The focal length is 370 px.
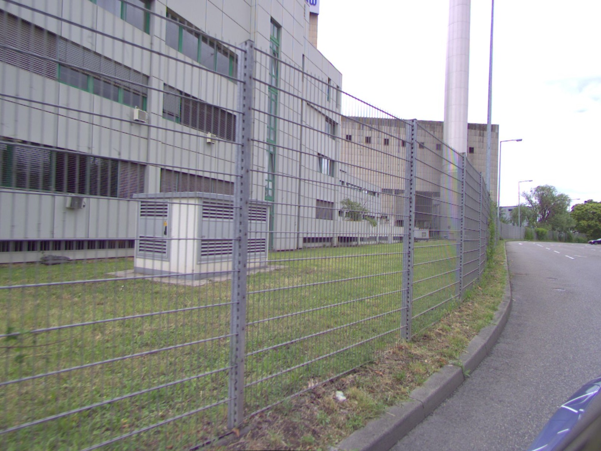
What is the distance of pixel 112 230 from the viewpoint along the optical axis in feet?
50.2

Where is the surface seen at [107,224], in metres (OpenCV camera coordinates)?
(-8.11, -0.02, 15.08)

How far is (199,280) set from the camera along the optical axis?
7482 mm

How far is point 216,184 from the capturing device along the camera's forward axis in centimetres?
2130

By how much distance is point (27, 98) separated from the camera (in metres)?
1.56

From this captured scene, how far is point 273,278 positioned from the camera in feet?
26.7

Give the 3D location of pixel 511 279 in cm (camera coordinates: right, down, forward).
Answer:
(554, 136, 1031)

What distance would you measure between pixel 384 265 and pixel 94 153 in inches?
391

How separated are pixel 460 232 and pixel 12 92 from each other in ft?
20.7

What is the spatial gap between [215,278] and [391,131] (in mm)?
5289

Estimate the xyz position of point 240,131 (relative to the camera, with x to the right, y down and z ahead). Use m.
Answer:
(-0.40, -0.60, 2.44)

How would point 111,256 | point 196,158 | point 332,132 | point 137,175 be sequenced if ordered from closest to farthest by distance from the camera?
point 332,132 < point 111,256 < point 137,175 < point 196,158

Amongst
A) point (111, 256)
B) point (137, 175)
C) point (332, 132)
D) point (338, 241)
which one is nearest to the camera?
point (332, 132)

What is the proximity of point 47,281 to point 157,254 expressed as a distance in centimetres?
228

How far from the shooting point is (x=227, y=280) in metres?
7.45

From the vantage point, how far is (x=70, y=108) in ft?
5.59

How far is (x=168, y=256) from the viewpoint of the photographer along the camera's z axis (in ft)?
26.5

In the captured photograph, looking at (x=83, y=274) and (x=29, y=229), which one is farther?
(x=29, y=229)

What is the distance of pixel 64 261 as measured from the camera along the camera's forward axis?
1314 cm

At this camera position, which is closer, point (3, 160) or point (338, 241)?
point (3, 160)

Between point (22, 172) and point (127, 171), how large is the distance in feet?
13.6

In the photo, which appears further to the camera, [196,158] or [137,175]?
[196,158]

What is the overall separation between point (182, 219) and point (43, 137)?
28.8 feet
